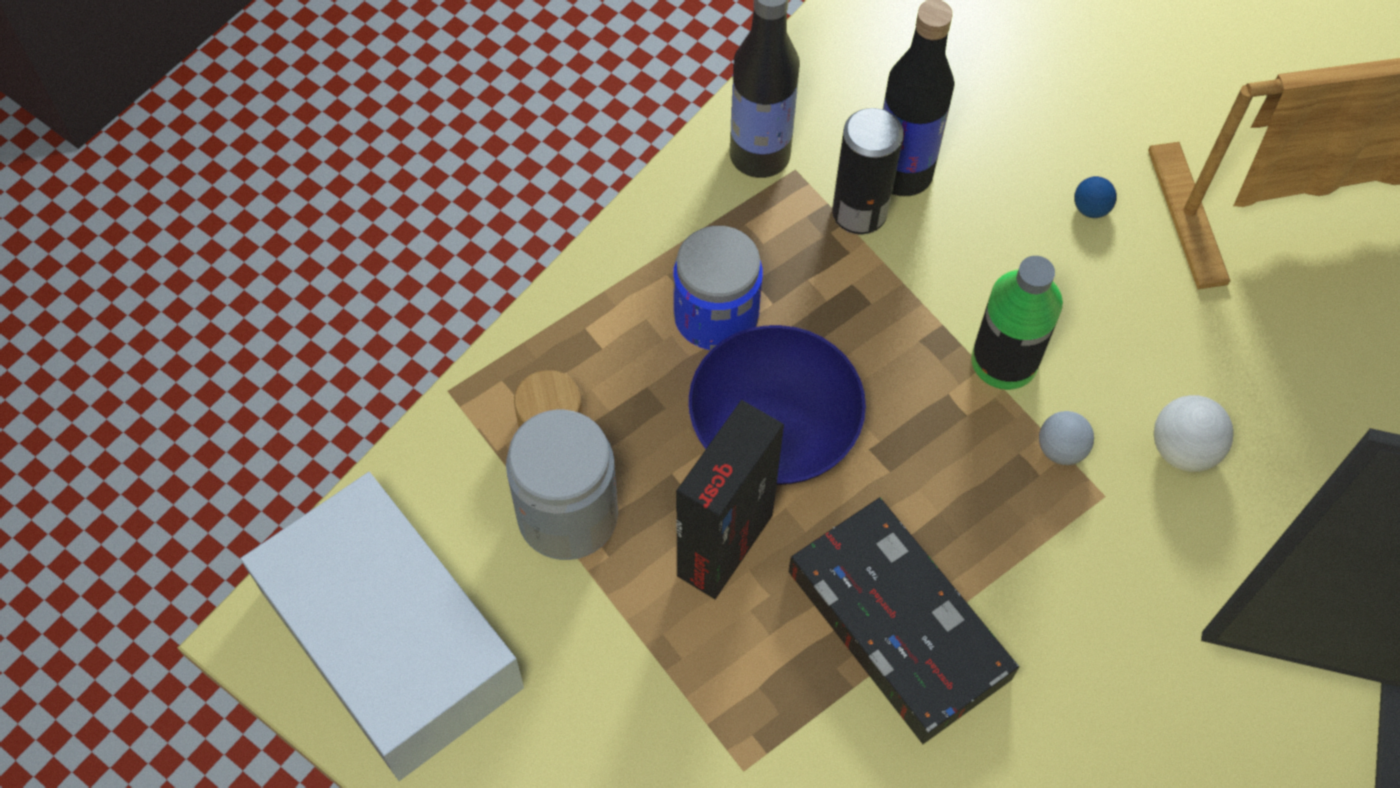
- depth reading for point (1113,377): 1.5 m
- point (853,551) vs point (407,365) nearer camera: point (853,551)
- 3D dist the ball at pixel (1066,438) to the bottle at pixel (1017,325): 0.1 m
